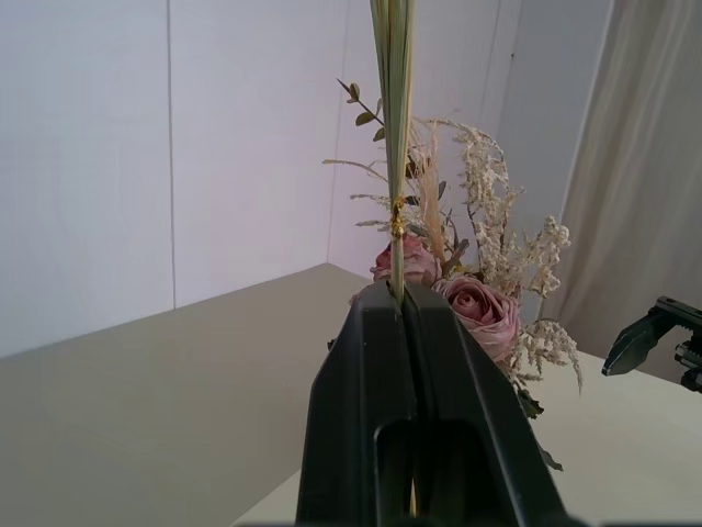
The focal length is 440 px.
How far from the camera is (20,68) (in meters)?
0.47

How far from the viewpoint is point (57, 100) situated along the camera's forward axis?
19.79 inches

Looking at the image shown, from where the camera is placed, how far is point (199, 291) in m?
0.73

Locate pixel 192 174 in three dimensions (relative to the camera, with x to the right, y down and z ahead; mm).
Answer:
(-246, -144, 667)

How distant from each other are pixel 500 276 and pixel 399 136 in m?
0.14

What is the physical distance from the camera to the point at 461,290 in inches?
7.91

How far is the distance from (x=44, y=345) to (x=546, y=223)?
2.064 feet

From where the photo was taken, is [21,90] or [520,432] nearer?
[520,432]

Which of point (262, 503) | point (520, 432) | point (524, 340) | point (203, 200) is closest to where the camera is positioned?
point (520, 432)

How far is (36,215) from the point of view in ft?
1.69

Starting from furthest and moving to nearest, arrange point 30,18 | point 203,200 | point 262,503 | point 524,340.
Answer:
point 203,200
point 30,18
point 262,503
point 524,340

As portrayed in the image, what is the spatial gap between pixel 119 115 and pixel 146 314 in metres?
0.29

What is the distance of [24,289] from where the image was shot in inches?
20.61

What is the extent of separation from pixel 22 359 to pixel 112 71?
383mm

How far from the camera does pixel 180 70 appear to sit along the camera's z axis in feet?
1.99

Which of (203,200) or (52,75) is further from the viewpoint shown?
(203,200)

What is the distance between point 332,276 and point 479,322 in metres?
0.77

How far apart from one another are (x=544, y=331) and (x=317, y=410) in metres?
0.19

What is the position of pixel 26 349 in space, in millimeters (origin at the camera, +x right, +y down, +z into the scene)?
(-415, 106, 544)

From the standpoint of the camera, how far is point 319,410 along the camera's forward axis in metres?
0.06

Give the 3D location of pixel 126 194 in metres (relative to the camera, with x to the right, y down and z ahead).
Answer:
(-0.312, -0.100, 0.595)

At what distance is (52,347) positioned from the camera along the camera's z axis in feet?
1.87

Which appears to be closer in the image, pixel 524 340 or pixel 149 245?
pixel 524 340
